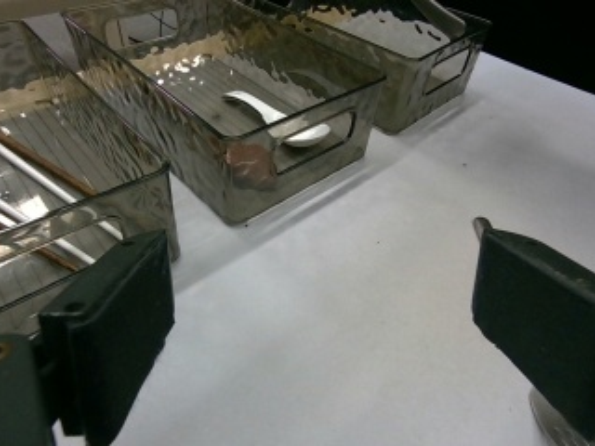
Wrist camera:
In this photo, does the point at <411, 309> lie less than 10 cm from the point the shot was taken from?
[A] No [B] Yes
[A]
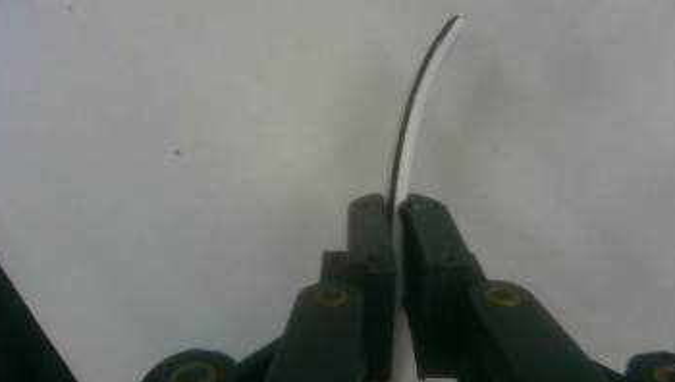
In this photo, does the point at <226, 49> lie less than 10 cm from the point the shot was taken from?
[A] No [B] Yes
[A]
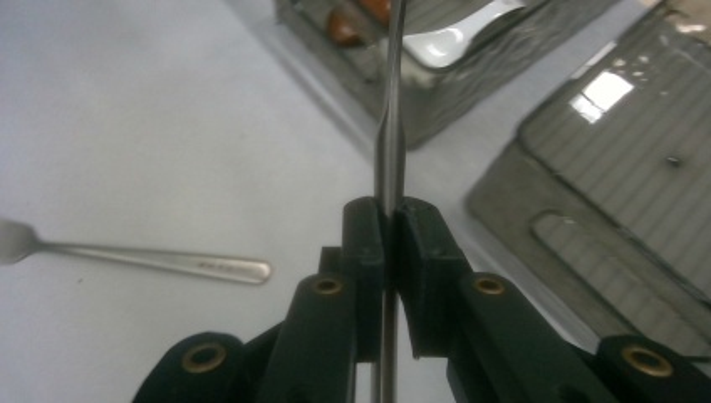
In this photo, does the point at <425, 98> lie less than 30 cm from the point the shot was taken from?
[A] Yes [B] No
[A]
